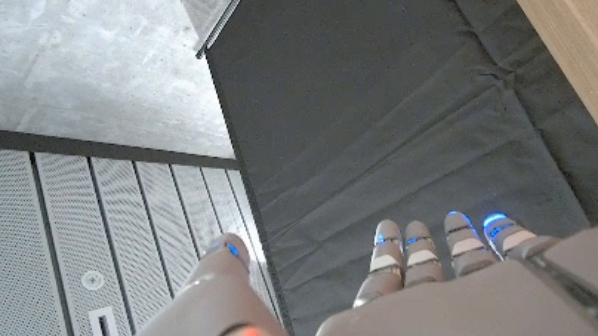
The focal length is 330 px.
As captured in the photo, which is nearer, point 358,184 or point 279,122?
point 358,184

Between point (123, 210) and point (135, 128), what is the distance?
36.9cm

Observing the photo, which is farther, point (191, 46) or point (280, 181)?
point (191, 46)

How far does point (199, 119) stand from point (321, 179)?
1080 millimetres

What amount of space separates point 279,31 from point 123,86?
2.453 feet

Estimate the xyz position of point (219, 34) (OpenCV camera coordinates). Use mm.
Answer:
(-282, -444, 1292)

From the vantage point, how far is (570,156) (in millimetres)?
555

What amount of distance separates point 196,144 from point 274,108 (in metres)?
1.046

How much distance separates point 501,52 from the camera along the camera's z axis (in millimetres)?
637

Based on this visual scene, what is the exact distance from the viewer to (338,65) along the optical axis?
0.915 metres

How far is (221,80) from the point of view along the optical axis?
4.159 feet

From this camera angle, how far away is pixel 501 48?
0.637 metres

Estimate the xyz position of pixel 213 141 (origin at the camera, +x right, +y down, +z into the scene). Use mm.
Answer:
(-490, -135, 2020)

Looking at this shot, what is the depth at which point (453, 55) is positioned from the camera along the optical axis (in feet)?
2.302

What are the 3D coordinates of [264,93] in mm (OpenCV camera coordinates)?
(-106, -216, 1107)

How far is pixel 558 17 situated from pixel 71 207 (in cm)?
164.9

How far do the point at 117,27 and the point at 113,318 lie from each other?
0.980 metres

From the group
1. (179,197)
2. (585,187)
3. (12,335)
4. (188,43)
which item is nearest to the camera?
(585,187)

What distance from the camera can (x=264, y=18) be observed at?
113.2cm

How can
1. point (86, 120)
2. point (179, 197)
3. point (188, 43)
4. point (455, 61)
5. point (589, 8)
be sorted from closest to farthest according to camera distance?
point (589, 8), point (455, 61), point (188, 43), point (86, 120), point (179, 197)

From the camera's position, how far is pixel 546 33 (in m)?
0.490

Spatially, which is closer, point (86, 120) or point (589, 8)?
point (589, 8)

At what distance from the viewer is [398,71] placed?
0.789 m
